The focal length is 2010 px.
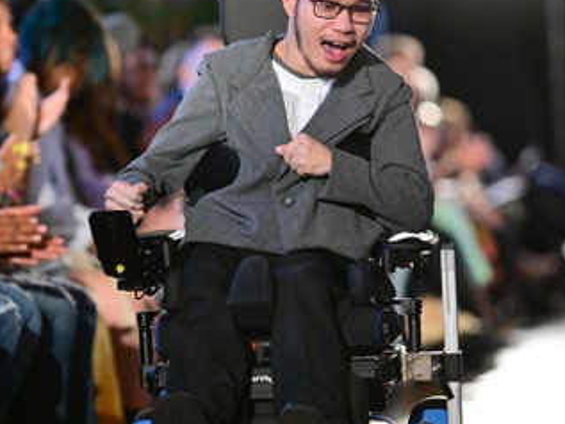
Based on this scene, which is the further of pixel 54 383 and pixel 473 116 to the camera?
pixel 473 116

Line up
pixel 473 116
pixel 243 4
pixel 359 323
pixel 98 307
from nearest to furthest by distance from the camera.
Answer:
pixel 359 323
pixel 243 4
pixel 98 307
pixel 473 116

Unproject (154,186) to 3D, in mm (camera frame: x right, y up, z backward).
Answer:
(-256, 52, -4002)

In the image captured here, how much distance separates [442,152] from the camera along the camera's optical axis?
11.0 m

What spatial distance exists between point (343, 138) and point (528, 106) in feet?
34.2

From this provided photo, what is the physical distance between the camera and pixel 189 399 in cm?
359

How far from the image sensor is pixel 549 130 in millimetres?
14388

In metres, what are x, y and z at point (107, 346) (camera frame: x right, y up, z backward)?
(-0.46, -0.36, -5.32)

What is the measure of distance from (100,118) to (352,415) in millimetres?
2666

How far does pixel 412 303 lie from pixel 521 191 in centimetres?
819

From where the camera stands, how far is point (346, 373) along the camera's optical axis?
12.1 ft

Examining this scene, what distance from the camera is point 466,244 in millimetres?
9645

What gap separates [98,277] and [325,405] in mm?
2125

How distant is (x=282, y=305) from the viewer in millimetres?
3693

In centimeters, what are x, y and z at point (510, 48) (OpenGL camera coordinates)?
(160, 114, -1410)

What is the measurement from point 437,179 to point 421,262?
20.2 feet

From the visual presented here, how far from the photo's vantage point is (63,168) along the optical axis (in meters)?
5.85

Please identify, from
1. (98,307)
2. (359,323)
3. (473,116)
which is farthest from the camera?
(473,116)

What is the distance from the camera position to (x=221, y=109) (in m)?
4.05

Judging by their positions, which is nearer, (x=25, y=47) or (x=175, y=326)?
(x=175, y=326)

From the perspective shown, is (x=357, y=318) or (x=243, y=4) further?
(x=243, y=4)

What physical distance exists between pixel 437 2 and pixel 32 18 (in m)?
8.16

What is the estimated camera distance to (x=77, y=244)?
5825mm
